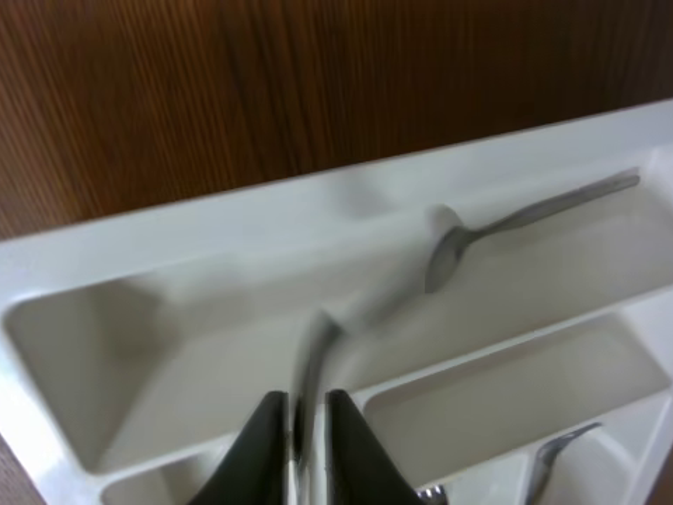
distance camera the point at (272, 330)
7.8 inches or so.
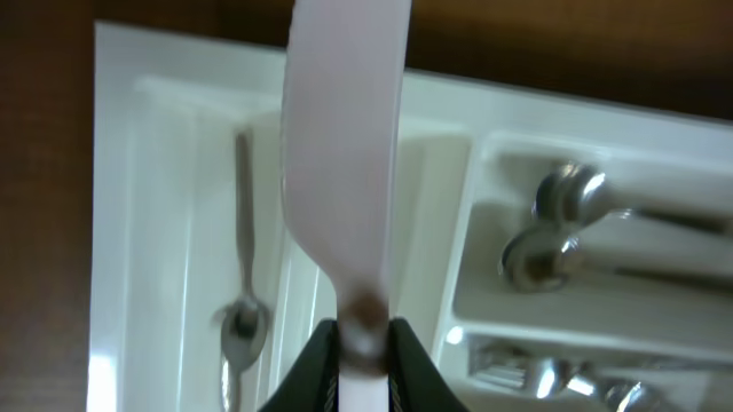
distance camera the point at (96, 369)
7.4 inches or so.
